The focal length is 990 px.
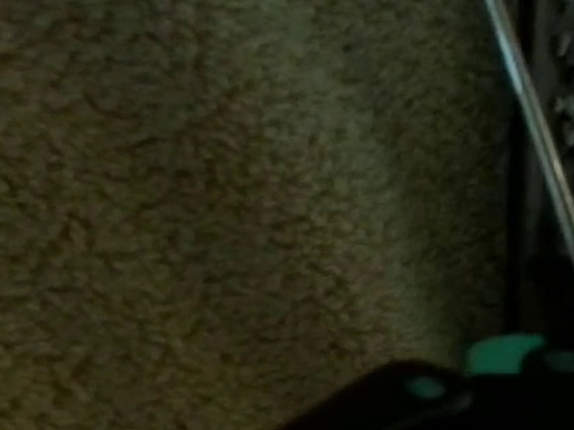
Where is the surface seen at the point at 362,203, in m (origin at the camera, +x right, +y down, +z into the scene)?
(0.016, -0.002, 0.202)

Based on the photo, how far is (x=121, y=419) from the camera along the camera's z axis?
0.183 meters

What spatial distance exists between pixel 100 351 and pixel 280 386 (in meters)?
0.039

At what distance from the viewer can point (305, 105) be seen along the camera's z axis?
19.2 cm

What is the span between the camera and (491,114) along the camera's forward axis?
22.1 cm

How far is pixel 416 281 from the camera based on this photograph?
213 mm

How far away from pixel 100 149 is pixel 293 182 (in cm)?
3.9

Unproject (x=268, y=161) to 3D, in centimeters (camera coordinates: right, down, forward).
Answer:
(-0.3, -1.0, 19.0)

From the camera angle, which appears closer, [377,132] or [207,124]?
[207,124]

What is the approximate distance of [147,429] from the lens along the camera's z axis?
18.6 cm

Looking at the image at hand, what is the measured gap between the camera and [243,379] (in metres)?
0.195

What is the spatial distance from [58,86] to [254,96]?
0.117ft

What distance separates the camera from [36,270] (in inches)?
6.75

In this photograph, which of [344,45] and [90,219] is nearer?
[90,219]

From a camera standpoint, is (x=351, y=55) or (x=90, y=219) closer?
(x=90, y=219)

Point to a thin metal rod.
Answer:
(504, 18)

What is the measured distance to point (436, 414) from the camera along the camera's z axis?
0.371ft
